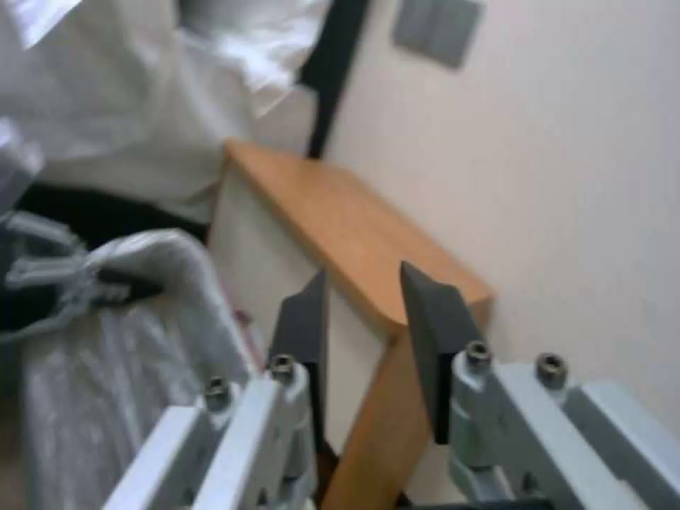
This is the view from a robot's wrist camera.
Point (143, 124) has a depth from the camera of 46 cm.
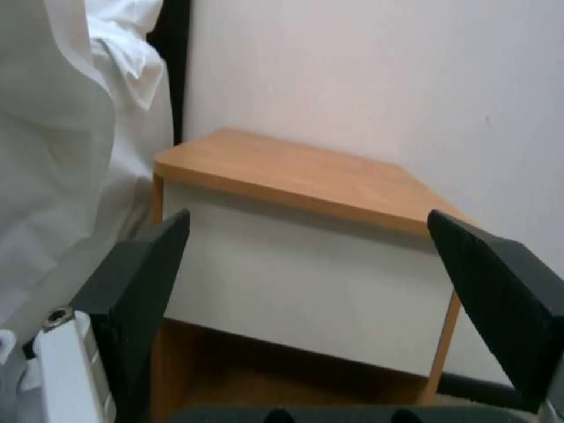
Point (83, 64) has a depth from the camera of 16 cm.
